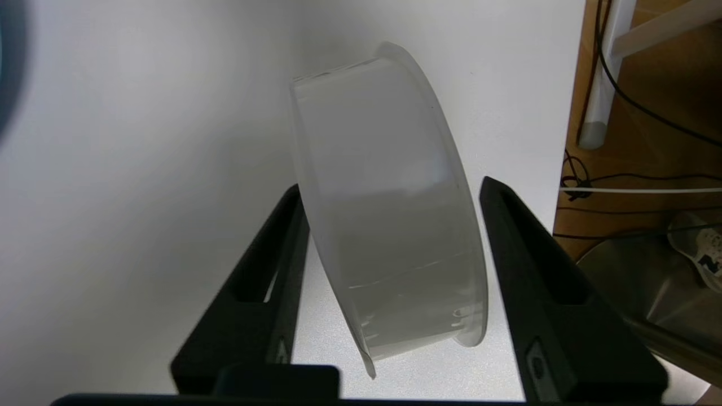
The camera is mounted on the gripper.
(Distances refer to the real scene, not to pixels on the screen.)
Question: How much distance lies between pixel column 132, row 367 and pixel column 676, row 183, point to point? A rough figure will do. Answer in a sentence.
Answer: Measured point to point, pixel column 132, row 367 and pixel column 676, row 183 are 127 centimeters apart.

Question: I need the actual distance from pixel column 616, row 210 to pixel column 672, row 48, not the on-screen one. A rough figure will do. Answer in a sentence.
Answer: The 3D distance between pixel column 616, row 210 and pixel column 672, row 48 comes to 45 centimeters.

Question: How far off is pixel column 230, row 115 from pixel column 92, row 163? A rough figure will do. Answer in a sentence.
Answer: Between pixel column 92, row 163 and pixel column 230, row 115, the distance is 7 centimeters.

